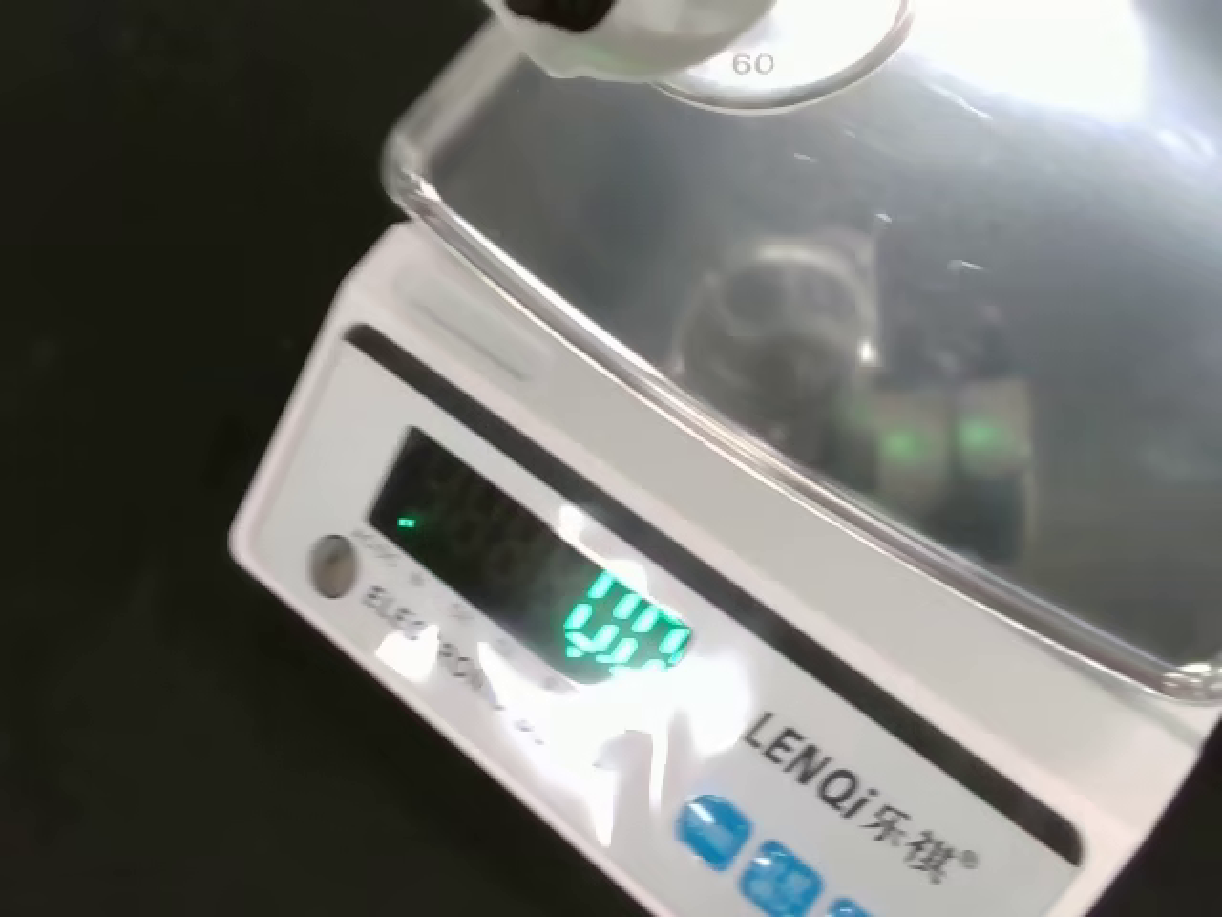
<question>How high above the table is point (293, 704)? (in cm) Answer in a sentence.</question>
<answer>It's 0.0 cm up.</answer>
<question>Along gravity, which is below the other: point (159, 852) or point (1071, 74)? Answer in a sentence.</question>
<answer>Point (159, 852) is lower.</answer>
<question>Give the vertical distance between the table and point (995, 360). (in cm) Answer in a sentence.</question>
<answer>It's 6.9 cm up.</answer>
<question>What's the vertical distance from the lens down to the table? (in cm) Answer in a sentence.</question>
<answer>It's 26.9 cm up.</answer>
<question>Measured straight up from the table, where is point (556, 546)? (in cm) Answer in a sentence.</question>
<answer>It's 4.4 cm up.</answer>
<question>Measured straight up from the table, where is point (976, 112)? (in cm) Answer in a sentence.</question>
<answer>It's 6.8 cm up.</answer>
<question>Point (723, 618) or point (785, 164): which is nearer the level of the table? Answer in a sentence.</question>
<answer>It's point (723, 618).</answer>
